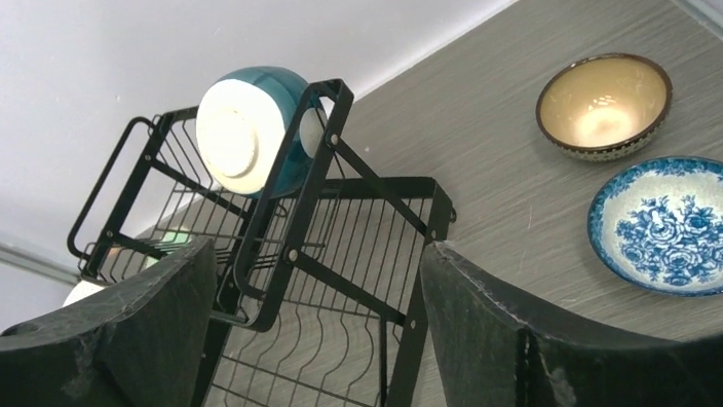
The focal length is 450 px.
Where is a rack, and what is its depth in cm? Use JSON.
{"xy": [314, 340], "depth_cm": 54.9}
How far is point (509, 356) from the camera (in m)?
0.080
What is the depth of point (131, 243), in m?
0.454
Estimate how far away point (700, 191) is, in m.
0.364
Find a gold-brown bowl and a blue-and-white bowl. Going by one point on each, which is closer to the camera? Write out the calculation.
Gold-brown bowl: pixel (605, 98), depth ~ 44.6 cm
Blue-and-white bowl: pixel (678, 211), depth ~ 37.8 cm
Compare the depths: 37.8 < 44.6
Closer: blue-and-white bowl
